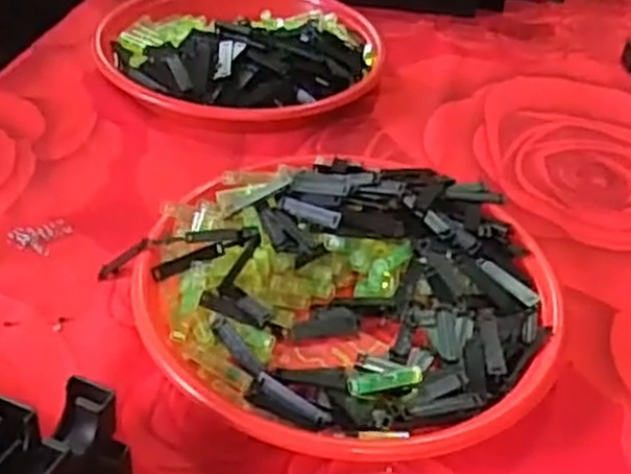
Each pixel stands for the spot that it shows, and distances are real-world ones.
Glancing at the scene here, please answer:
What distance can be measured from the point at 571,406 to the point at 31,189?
39.2 cm

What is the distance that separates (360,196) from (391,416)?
150mm

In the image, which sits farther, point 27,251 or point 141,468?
point 27,251

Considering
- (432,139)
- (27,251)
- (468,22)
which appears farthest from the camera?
(468,22)

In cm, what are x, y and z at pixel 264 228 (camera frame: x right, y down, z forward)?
(-3.2, -0.6, 52.0)

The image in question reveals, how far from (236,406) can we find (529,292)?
19.5 cm

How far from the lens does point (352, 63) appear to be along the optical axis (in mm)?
705

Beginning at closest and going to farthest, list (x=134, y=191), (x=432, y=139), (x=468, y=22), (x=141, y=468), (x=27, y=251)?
(x=141, y=468), (x=27, y=251), (x=134, y=191), (x=432, y=139), (x=468, y=22)

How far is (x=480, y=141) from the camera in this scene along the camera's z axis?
0.684 metres

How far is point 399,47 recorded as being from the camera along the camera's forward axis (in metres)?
0.805

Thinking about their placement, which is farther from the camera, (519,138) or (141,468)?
(519,138)

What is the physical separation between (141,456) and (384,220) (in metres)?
0.212

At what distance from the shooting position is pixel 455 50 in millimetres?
807

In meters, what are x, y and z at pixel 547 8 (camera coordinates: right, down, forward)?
(0.249, -0.245, 0.890)

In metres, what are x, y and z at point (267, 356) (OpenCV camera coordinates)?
(-0.027, 0.068, 0.474)

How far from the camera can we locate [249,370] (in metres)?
0.467

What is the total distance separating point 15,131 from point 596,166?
1.509 ft

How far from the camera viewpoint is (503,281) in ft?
1.697

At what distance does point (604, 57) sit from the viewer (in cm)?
81.8

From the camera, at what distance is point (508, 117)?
2.339ft

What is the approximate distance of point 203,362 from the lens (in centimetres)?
46.8

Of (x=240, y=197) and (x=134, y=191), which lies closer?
(x=240, y=197)

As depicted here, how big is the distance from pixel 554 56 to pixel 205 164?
385 mm
